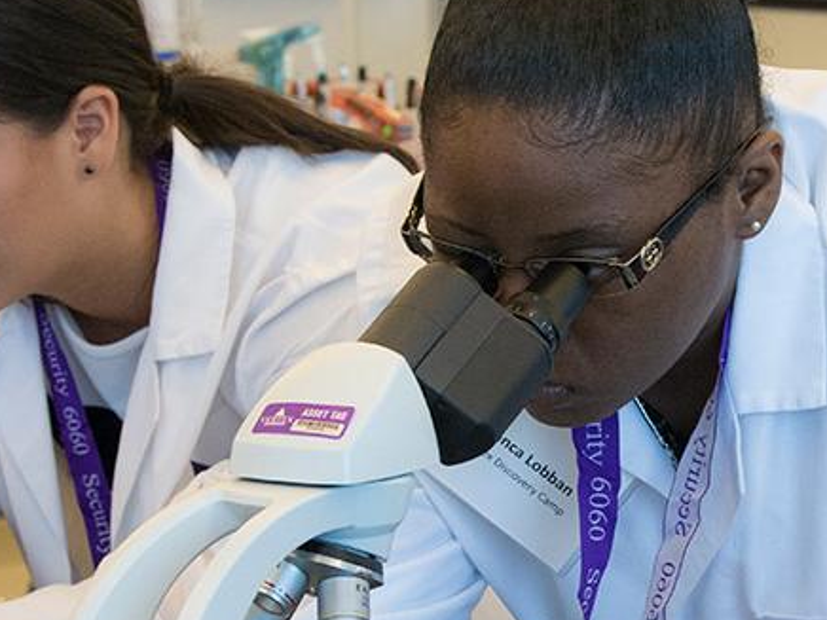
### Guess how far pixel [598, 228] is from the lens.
1.83 meters

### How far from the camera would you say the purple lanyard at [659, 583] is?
2.02 meters

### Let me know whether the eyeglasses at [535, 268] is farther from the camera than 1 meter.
yes

